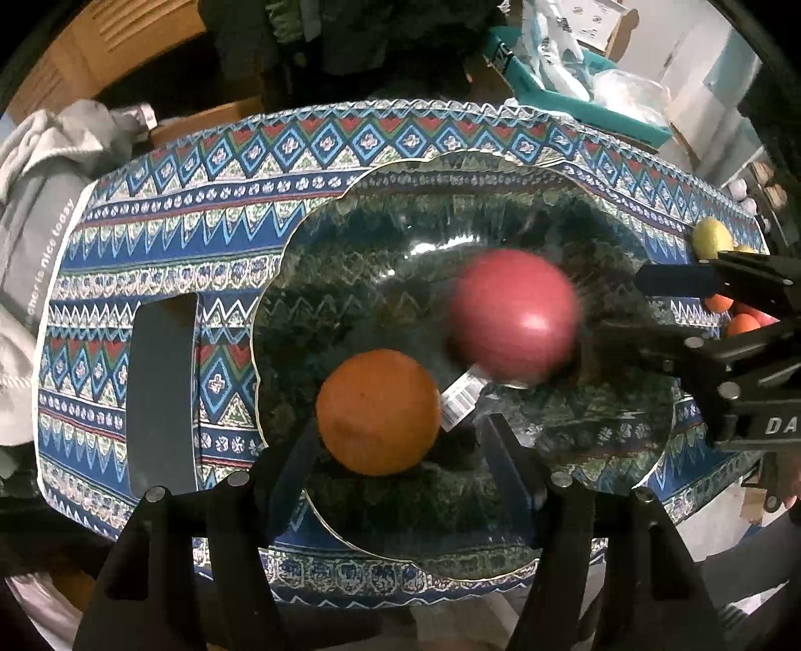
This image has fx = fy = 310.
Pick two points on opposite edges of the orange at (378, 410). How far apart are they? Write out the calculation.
Physical size: about 5.9 cm
Endpoints: (371, 351), (387, 474)
Size in pixels = sqrt((387 - 371)^2 + (474 - 351)^2) = 124 px
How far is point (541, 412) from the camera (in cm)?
18.0
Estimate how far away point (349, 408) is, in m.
0.131
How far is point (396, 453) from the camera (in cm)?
13.1
